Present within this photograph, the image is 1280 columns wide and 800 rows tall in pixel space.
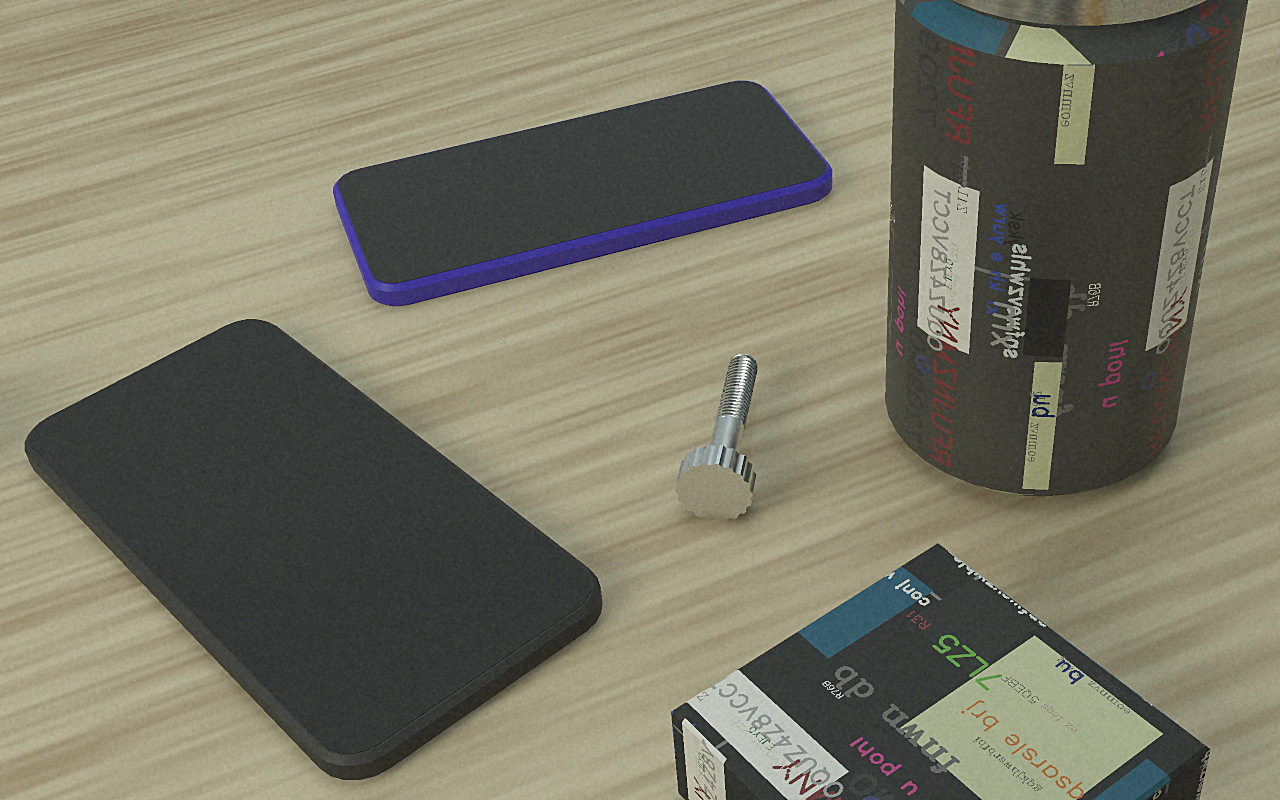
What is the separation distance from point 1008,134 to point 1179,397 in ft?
0.337

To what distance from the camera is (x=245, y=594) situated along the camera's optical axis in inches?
15.78

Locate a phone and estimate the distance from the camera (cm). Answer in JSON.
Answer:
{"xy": [575, 191], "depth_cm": 52.6}

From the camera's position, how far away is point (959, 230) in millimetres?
373

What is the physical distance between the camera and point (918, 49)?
359 millimetres

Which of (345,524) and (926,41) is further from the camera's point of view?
(345,524)

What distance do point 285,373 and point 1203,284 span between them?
0.848ft

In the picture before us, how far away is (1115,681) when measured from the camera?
0.337 m

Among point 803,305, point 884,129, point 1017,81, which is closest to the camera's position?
point 1017,81

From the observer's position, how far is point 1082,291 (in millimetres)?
372

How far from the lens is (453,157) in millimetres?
547

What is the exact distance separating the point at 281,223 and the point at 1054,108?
27.8cm

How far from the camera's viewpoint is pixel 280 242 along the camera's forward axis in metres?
0.531

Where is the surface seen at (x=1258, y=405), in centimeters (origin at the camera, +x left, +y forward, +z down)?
(-16.0, 43.9, 0.1)

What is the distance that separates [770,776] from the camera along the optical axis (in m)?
0.325

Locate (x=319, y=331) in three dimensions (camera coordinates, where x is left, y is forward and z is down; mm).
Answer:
(93, 493, -20)

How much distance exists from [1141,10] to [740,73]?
0.885 feet

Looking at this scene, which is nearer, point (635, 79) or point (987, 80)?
point (987, 80)
